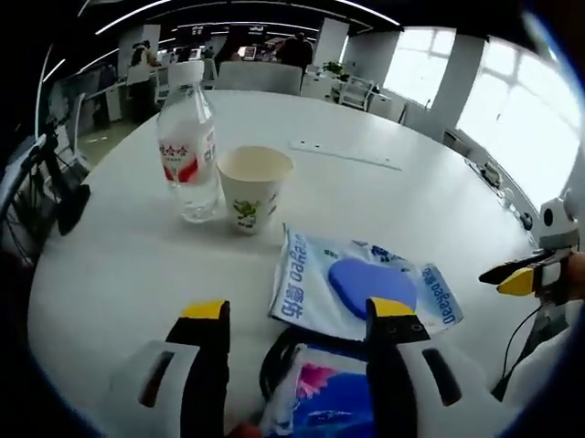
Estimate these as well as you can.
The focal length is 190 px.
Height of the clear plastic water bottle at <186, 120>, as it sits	168 mm
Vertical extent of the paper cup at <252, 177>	80 mm
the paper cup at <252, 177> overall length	89 mm
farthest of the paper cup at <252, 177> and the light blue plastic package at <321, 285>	The paper cup
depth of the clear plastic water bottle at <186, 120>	126 mm
